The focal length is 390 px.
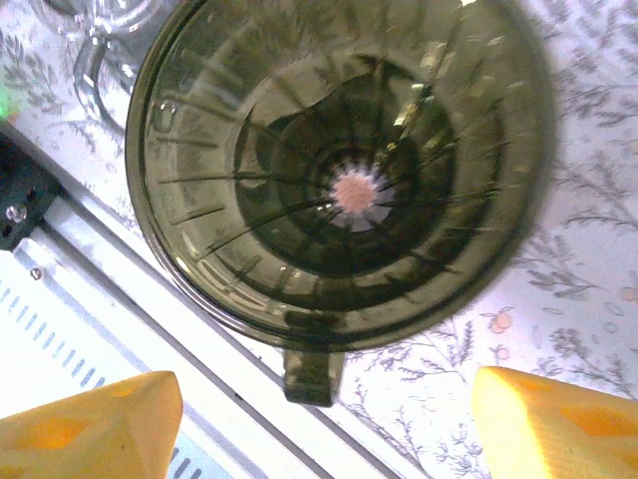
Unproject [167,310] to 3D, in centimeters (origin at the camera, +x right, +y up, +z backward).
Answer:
(-11.2, -5.2, -28.3)

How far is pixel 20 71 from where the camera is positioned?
1.051 feet

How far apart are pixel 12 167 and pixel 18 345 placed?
14.1 cm

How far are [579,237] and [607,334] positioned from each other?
6.1 centimetres

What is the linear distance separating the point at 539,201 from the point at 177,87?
9.8cm

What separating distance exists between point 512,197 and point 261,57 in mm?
85

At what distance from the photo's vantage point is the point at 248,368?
0.881 feet

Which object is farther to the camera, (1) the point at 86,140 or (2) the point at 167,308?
(1) the point at 86,140

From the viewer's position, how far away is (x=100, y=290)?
29.5cm

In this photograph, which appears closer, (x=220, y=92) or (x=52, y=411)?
(x=52, y=411)

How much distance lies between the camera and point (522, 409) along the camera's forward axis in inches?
2.85

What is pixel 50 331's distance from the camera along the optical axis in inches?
11.83

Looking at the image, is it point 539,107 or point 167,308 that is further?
point 167,308

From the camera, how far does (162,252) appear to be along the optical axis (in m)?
0.097

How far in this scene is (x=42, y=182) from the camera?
298 millimetres

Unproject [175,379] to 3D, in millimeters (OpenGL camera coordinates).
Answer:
(-34, -33, -90)

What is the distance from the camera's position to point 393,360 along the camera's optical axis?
253mm
